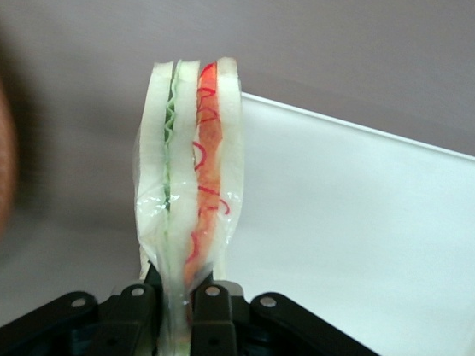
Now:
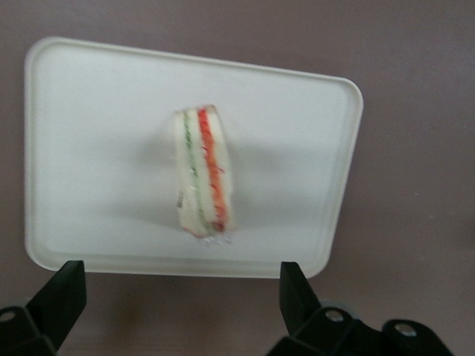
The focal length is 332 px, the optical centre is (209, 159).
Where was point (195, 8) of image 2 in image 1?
[405, 74]
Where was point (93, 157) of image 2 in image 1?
[241, 230]
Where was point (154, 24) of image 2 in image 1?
[352, 87]
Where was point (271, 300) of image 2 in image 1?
out of view
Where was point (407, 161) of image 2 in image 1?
out of view
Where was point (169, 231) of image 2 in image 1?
hidden
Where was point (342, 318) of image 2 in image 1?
on the gripper
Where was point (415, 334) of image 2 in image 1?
on the gripper
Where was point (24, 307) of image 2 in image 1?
on the gripper
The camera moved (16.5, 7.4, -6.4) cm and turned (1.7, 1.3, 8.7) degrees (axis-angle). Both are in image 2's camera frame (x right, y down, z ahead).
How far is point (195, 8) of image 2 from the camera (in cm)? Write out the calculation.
In image 1: (405, 74)
Lens distortion: small
With the camera's turn undone = (405, 74) rotated by (-1.7, -1.3, -8.7) degrees = (379, 58)
Disparity in x = 379 − 195 = 184 px
Pixels from centre = 379 − 209 = 170 px
Depth = (focal length × move right − pixels from centre × move ahead) / disparity = (332 × 16.5 − 170 × (-6.4)) / 184 = (5478 − (-1088)) / 184 = 6566 / 184 = 35.7 cm
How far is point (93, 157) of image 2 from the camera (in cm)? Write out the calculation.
In image 1: (241, 230)
Lens distortion: small
With the camera's turn undone = (241, 230) rotated by (-1.7, -1.3, -8.7) degrees = (245, 235)
Disparity in x = 245 − 93 = 152 px
Pixels from centre = 245 − 209 = 36 px
Depth = (focal length × move right − pixels from centre × move ahead) / disparity = (332 × 16.5 − 36 × (-6.4)) / 152 = (5478 − (-230.4)) / 152 = 5708.4 / 152 = 37.6 cm
